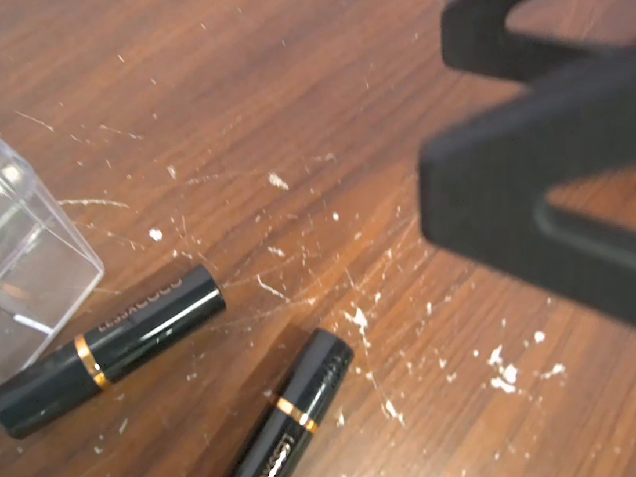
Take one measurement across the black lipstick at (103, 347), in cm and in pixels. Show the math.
Physical size ≈ 1.9 cm
Edge pixels: (92, 329), (122, 378)
Size in the image = √((122 - 92)² + (378 - 329)²) = 57 px
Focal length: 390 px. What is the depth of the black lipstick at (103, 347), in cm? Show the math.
Distance from the camera = focal length · physical size / size in the image = 390 · 1.9 / 57 = 13.0 cm
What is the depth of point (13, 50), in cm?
17.6
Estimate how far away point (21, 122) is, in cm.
16.8
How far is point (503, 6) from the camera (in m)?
0.097
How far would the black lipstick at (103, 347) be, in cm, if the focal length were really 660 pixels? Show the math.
Distance from the camera = focal length · physical size / size in the image = 660 · 1.9 / 57 = 22.0 cm
